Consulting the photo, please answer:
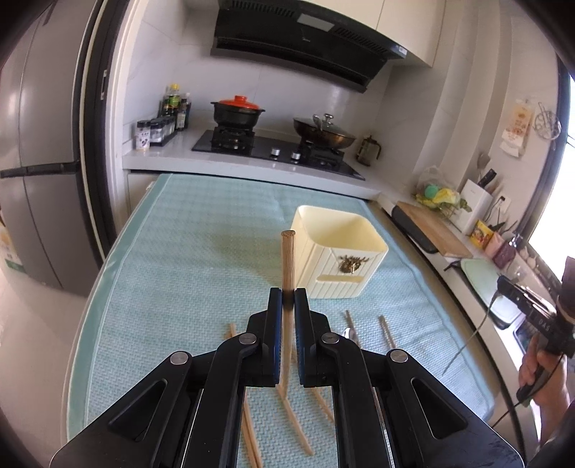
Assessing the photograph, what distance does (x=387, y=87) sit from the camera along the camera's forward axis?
3.480 ft

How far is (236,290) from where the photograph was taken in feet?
1.232

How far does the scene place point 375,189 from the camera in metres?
0.875

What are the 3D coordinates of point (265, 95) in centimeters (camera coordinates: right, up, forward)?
(-10.9, 78.9, 104.2)

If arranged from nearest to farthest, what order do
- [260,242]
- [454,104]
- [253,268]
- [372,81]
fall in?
1. [253,268]
2. [260,242]
3. [454,104]
4. [372,81]

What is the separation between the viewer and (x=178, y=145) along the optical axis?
2.453ft

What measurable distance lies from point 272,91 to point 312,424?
4.390 ft

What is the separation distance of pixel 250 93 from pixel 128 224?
979mm

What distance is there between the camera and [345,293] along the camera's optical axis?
1.344 feet

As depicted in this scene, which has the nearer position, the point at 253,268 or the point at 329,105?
the point at 253,268

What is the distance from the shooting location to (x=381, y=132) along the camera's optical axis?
3.793 feet

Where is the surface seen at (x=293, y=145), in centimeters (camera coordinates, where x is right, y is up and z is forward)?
(4.0, 49.5, 111.1)

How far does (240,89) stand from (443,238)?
118.5 centimetres

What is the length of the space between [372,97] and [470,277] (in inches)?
46.99

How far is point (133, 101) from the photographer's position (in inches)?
20.90

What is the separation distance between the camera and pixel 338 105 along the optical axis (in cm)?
113.5

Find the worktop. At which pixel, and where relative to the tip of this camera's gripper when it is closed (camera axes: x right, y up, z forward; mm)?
(187, 259), offset (-188, -5, 266)

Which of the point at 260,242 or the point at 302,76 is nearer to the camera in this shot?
the point at 260,242
